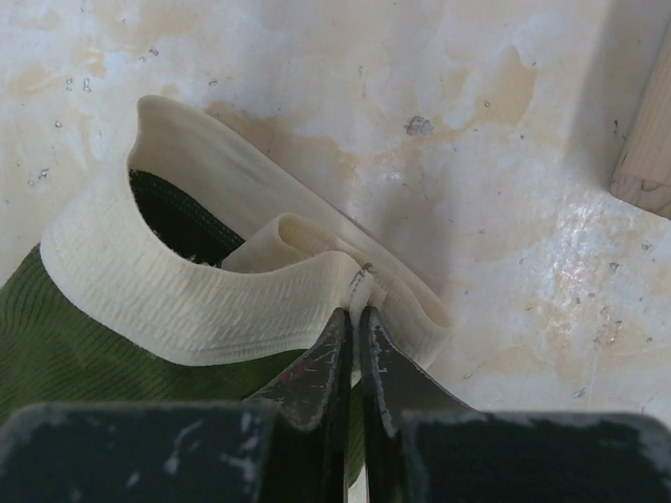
far object the spot at (466,291) vs the spot at (7,206):
the spot at (7,206)
far object the spot at (112,190) vs the spot at (55,151):
the spot at (55,151)
far object the spot at (218,128) vs the spot at (621,195):
the spot at (218,128)
camera depth of the spot at (370,152):
141 mm
distance from the spot at (7,206) to the spot at (218,128):
98 mm
d(the spot at (55,151), the spot at (466,291)):
153 mm
